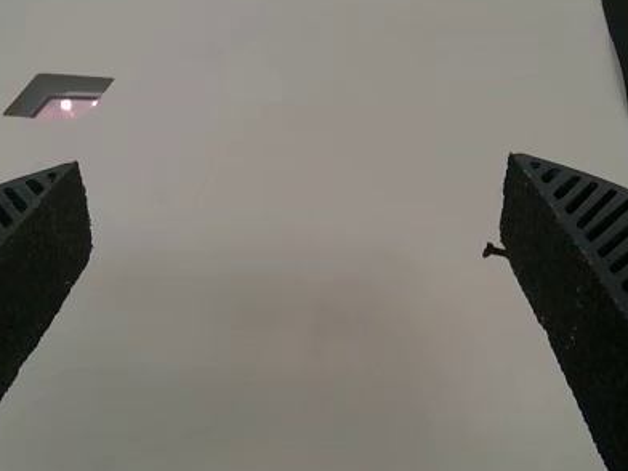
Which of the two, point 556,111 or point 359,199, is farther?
point 556,111

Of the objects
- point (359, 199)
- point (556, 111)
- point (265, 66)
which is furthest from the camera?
point (265, 66)

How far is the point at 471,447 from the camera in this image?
265 mm

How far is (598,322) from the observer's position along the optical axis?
87 millimetres

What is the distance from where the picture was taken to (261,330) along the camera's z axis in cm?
30.8

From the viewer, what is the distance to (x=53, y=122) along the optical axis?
16.85 inches

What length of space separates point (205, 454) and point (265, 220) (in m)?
0.132

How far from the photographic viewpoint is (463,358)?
0.957ft

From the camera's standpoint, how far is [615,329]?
0.081 meters

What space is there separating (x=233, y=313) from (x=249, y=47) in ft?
0.794

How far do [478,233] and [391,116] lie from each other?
0.111 metres

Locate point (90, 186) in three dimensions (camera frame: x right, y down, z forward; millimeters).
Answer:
(-135, -30, 383)

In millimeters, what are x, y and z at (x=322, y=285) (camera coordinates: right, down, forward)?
(5, 25, 323)

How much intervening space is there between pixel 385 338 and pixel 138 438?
0.384 feet

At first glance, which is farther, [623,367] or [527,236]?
[527,236]

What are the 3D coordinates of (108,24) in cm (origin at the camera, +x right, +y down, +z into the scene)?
(-16.9, -17.3, 50.9)

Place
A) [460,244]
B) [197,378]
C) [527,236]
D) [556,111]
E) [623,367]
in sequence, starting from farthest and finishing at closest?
[556,111]
[460,244]
[197,378]
[527,236]
[623,367]

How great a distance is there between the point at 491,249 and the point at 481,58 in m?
0.182

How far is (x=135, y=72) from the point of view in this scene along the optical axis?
460 mm

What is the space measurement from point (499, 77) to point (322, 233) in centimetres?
18.6

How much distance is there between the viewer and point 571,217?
3.84 inches

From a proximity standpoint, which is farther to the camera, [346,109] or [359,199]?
[346,109]

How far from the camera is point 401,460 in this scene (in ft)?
0.866
